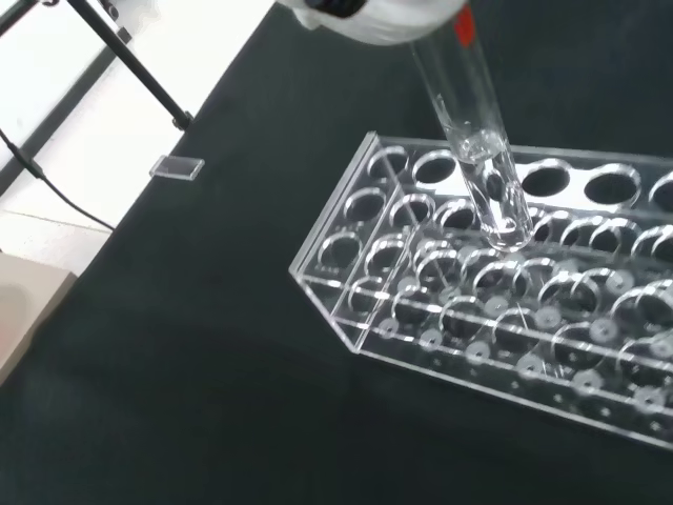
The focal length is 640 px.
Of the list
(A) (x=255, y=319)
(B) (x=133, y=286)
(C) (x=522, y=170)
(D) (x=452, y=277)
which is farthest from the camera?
(B) (x=133, y=286)

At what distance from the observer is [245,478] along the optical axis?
11.99 inches

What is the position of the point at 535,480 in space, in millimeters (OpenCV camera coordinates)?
(77, 90, 255)

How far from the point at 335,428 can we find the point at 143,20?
2412mm

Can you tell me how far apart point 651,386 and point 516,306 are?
0.06 meters

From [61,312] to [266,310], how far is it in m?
0.16

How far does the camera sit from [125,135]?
195.8 centimetres

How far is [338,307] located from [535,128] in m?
0.16

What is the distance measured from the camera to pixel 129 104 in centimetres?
205.9

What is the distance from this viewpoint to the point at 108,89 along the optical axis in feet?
7.14

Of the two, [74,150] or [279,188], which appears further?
[74,150]

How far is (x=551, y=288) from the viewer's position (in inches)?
11.60

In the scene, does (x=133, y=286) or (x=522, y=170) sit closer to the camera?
(x=522, y=170)

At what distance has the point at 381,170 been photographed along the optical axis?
298mm

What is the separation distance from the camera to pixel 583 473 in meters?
0.25

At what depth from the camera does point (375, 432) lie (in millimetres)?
293

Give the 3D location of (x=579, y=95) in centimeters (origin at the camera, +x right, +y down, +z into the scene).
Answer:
(13.6, -9.0, 36.7)
